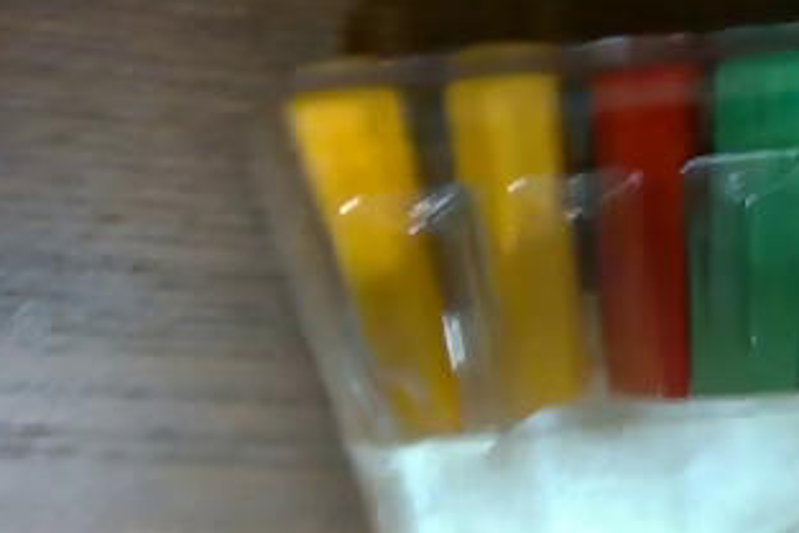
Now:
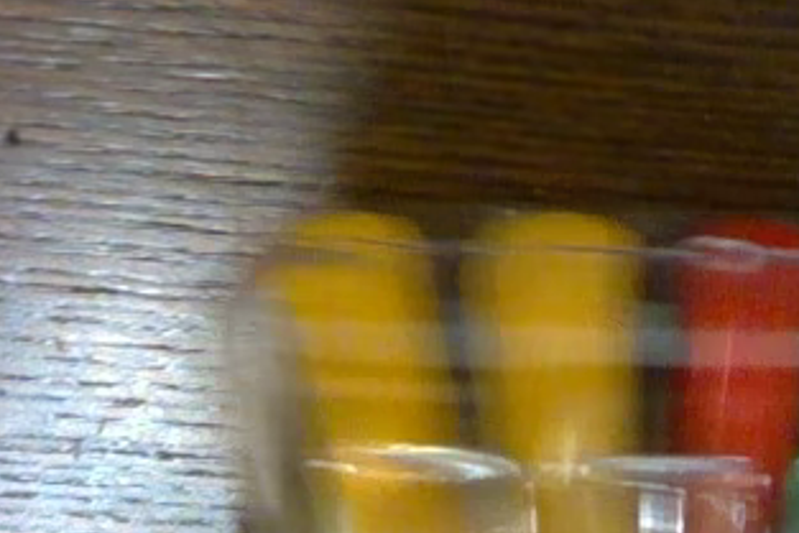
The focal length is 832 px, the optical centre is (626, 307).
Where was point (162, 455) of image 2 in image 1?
[133, 269]
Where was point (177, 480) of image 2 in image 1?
[146, 294]
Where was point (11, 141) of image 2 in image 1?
out of view
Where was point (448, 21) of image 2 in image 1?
out of view
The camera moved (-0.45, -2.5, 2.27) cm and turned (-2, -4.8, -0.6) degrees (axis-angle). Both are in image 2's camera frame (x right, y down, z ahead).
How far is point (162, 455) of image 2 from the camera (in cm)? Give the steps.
Match in image 1: (133, 269)
Lens distortion: small
Without the rotation = (133, 269) rotated by (2, 4.8, 0.6) degrees = (223, 238)
Parallax in y = 238 - 455 = -217 px
Pixels from centre = 238 - 307 = -69 px
Depth = (focal length * move down - pixels from centre * move ahead) / parallax = (832 * (-2.5) - (-69) * 2.27) / (-217) = (-2080 - (-156.63)) / (-217) = -1923.37 / (-217) = 8.9 cm
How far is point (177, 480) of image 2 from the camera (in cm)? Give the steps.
Match in image 1: (146, 294)
Lens distortion: small
Without the rotation = (146, 294) rotated by (2, 4.8, 0.6) degrees = (235, 262)
Parallax in y = 262 - 480 = -218 px
Pixels from centre = 262 - 307 = -45 px
Depth = (focal length * move down - pixels from centre * move ahead) / parallax = (832 * (-2.5) - (-45) * 2.27) / (-218) = (-2080 - (-102.15)) / (-218) = -1977.85 / (-218) = 9.1 cm
